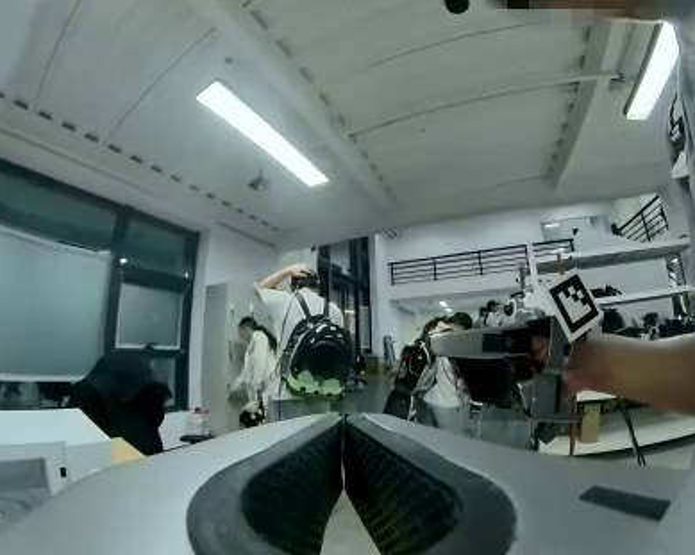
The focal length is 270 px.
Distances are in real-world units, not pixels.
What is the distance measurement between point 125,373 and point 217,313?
154.3 centimetres

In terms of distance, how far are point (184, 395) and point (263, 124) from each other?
2.909 meters

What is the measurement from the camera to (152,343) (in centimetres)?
248.3

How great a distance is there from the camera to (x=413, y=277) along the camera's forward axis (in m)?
6.880

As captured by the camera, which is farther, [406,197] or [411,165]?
[406,197]

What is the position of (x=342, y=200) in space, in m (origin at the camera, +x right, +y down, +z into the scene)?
(-0.062, -0.921, 3.186)

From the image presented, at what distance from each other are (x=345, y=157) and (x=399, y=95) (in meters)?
0.648

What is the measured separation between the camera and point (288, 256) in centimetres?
430.9

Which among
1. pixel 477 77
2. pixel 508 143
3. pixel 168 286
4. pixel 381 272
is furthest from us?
pixel 381 272

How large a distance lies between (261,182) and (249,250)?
1.632 m

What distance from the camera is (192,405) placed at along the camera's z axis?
8.584 feet

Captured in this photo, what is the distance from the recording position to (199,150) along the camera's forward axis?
2159 mm

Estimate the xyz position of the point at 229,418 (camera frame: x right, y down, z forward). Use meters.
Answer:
(-1.163, 1.388, 2.345)

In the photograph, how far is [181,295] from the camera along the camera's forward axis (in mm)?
2883

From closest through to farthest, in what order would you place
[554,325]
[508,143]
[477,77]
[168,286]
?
[554,325], [477,77], [508,143], [168,286]

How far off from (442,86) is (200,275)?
3.006 metres

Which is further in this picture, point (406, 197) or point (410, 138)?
point (406, 197)

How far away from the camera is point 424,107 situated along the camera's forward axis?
1824 mm

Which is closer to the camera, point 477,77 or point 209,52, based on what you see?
point 209,52

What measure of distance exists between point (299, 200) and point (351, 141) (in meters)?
1.190

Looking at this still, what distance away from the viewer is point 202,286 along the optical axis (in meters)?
2.890

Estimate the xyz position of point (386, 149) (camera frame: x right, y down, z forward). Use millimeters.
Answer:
(353, -1155, 2305)

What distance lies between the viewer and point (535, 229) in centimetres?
636.3
